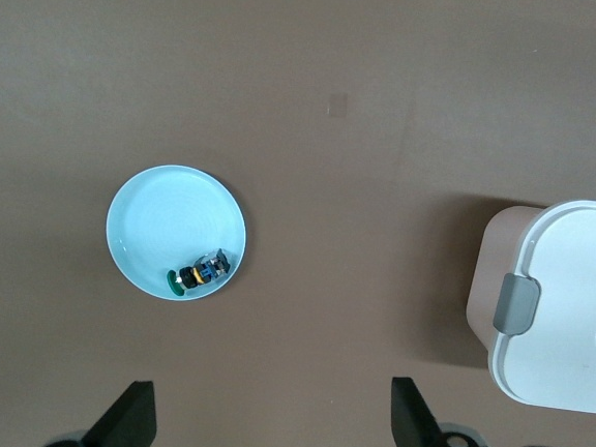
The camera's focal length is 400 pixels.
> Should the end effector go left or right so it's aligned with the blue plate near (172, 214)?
Hmm, left.
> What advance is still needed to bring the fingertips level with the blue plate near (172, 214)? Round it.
The blue plate near (172, 214): 39 cm.
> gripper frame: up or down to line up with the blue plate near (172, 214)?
You'd move up.
